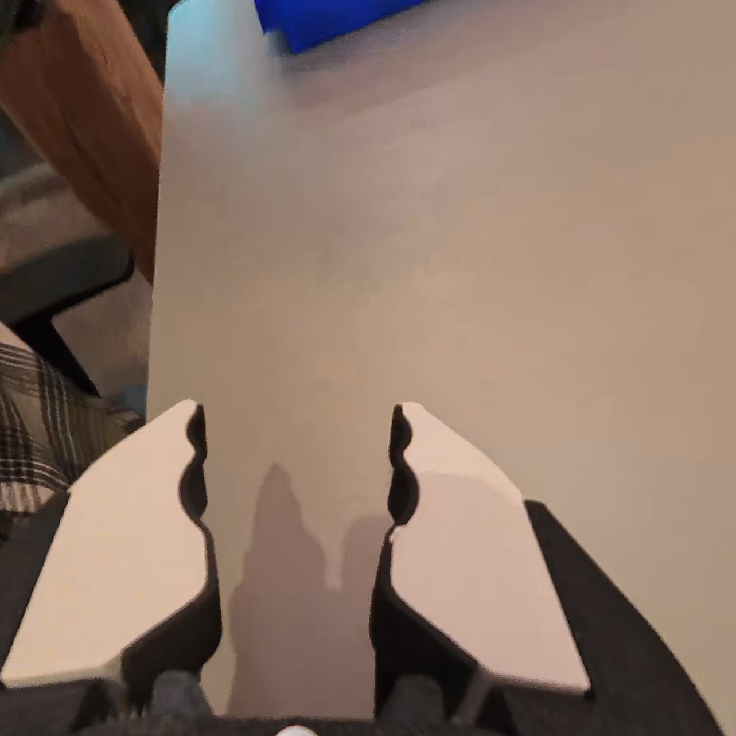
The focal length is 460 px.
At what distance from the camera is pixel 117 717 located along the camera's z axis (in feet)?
0.17

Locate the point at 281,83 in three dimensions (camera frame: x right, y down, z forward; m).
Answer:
(-0.086, -0.249, 0.455)

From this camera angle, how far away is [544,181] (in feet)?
1.05

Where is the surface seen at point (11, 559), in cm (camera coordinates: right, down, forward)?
(-5.9, 3.1, 6.4)

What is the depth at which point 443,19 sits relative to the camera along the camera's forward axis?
445 millimetres

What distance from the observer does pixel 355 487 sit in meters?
0.23

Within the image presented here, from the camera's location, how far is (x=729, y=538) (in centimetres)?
19.3

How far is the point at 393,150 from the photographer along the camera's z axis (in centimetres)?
36.9

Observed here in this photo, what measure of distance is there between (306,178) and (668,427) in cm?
28.9

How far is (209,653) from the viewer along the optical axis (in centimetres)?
6.6

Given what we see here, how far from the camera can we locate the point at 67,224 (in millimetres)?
1826

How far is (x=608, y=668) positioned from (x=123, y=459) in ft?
0.30

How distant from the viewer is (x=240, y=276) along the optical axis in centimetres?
33.1

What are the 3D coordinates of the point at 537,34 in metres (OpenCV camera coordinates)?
(0.114, -0.234, 0.402)
